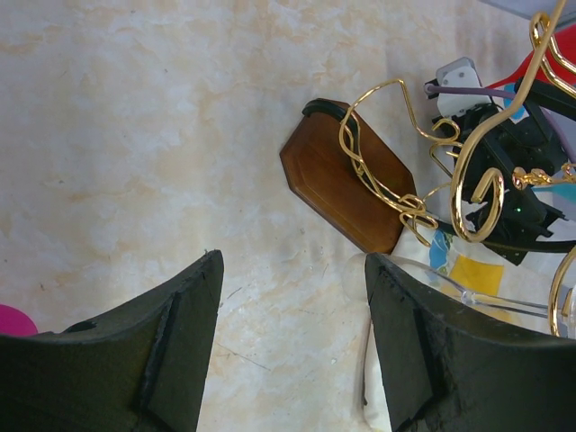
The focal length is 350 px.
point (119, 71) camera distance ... 32.5 centimetres
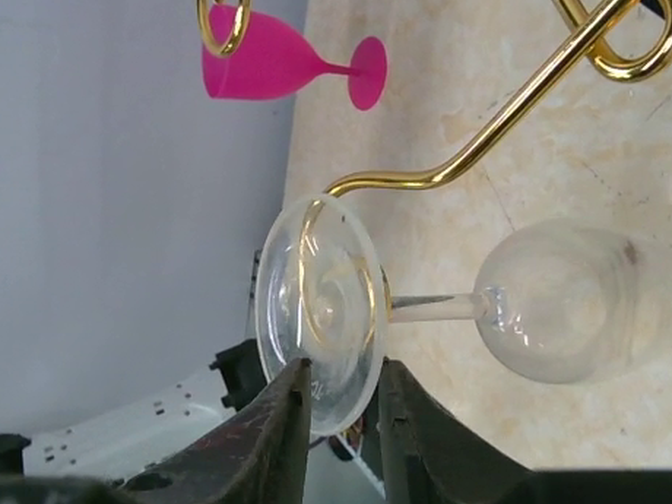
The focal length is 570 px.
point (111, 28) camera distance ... 70.0 centimetres
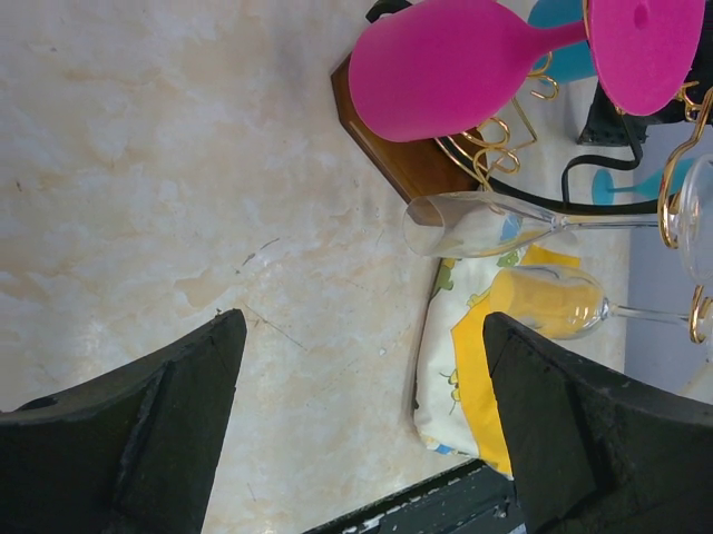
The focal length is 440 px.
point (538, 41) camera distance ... 20.3 centimetres
